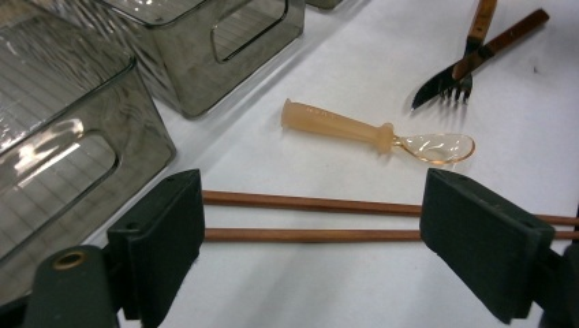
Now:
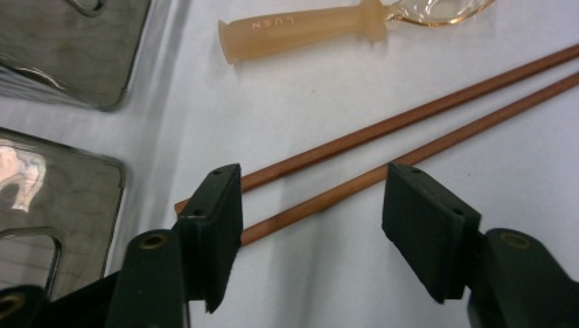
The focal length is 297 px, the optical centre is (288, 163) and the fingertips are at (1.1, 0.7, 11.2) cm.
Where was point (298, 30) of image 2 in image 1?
[334, 125]
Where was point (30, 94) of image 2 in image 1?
[151, 86]
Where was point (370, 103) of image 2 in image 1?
[362, 189]
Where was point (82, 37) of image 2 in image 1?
[204, 70]
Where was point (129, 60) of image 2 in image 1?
[218, 97]
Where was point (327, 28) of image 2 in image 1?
[353, 132]
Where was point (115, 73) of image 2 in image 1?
[206, 99]
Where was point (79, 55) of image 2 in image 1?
[196, 79]
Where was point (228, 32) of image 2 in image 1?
[290, 106]
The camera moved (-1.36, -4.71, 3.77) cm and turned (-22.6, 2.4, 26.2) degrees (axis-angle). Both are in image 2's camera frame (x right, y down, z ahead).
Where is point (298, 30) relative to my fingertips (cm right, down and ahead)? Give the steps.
In image 1: (334, 125)
Lens distortion: small
Corrected for the turn = (334, 125) rotated by (22.6, -2.4, -26.2) degrees = (274, -20)
Disparity in y = -20 - 30 = -50 px
Pixels from centre = -20 - 163 = -183 px
Depth = (focal length * move down - pixels from centre * move ahead) / disparity = (297 * (-4.71) - (-183) * 3.77) / (-50) = (-1398.87 - (-689.91)) / (-50) = -708.96 / (-50) = 14.2 cm
Right of the camera = (x - centre x) * depth / focal length = (298 - 288) * 14.2 / 297 = 0.5 cm
Down from the camera = (y - centre y) * depth / focal length = (30 - 163) * 14.2 / 297 = -6.4 cm
From the fingertips = (right, down, depth) - fingertips = (0.5, -6.4, 14.2) - (1.1, 0.7, 11.2) = (-0.6, -7.1, 3.0) cm
Would closing now pinch that exact spot? no
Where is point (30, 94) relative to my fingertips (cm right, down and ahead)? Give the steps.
In image 1: (151, 86)
Lens distortion: small
Corrected for the turn = (151, 86) rotated by (22.6, -2.4, -26.2) degrees = (60, 32)
Disparity in y = 32 - 94 = -62 px
Pixels from centre = 32 - 163 = -131 px
Depth = (focal length * move down - pixels from centre * move ahead) / disparity = (297 * (-4.71) - (-131) * 3.77) / (-62) = (-1398.87 - (-493.87)) / (-62) = -905 / (-62) = 14.6 cm
Right of the camera = (x - centre x) * depth / focal length = (30 - 288) * 14.6 / 297 = -12.7 cm
Down from the camera = (y - centre y) * depth / focal length = (94 - 163) * 14.6 / 297 = -3.4 cm
From the fingertips = (right, down, depth) - fingertips = (-12.7, -3.4, 14.6) - (1.1, 0.7, 11.2) = (-13.8, -4.1, 3.4) cm
Would closing now pinch that exact spot? no
